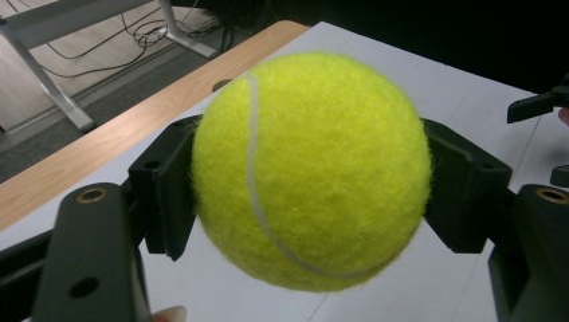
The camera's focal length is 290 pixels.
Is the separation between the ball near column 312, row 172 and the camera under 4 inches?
Yes
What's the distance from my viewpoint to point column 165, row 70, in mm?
Around 1699 millimeters
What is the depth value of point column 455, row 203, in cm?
Around 8.1 centimeters
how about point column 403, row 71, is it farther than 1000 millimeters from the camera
No
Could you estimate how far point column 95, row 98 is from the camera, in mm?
Around 1540 millimeters
